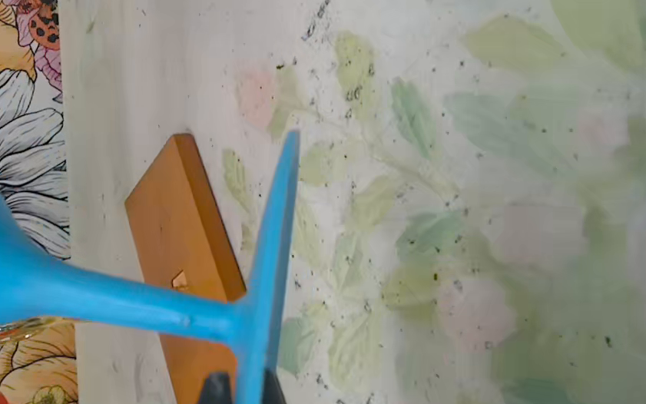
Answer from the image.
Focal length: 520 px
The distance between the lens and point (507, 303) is 26.2 cm.
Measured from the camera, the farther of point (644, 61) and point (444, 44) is point (444, 44).
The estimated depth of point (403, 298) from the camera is 30.2 cm.
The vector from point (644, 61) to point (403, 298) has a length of 15.4 cm.
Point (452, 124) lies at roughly 26.6 cm from the camera.
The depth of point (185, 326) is 9.2 cm.
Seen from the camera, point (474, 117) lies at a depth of 25.8 cm.
